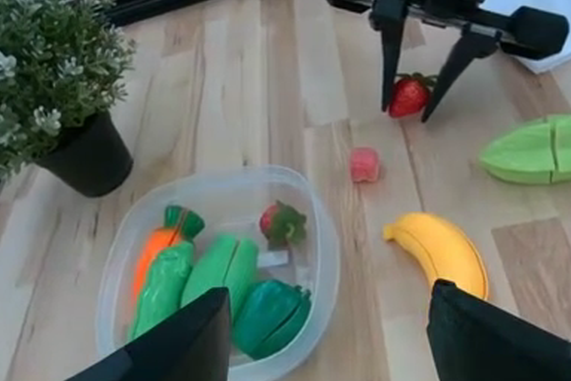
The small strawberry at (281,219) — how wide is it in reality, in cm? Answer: Roughly 3.1 centimeters.
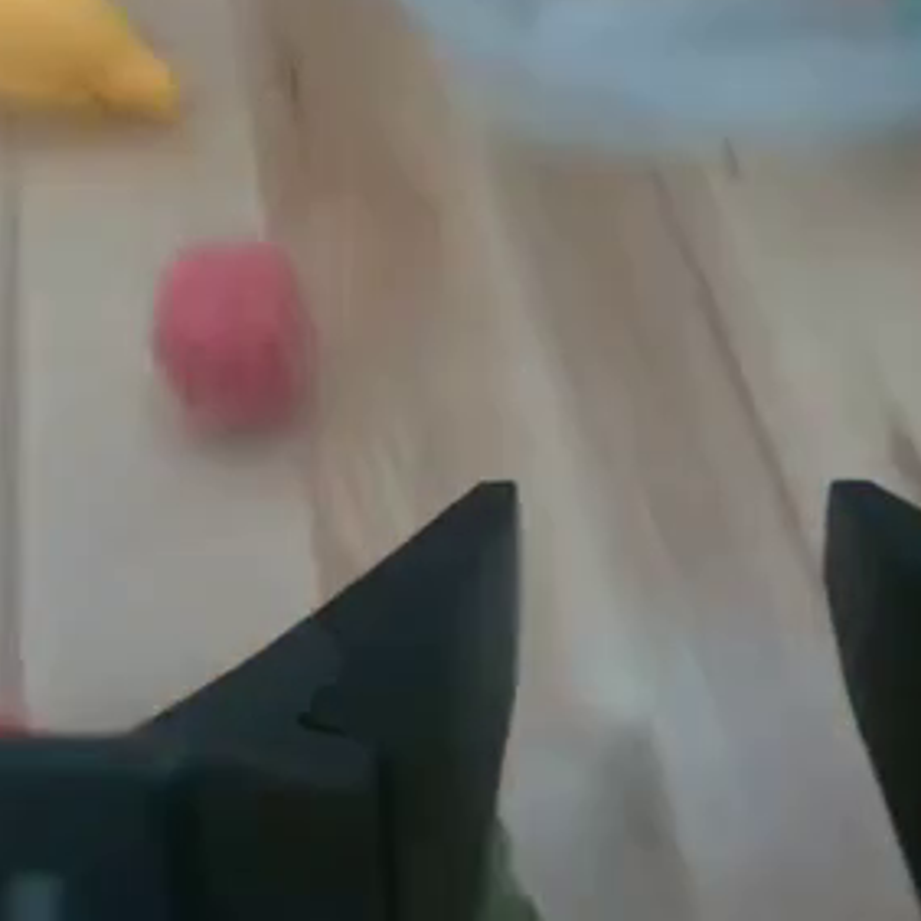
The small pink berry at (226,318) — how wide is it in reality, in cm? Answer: Roughly 2.2 centimeters.
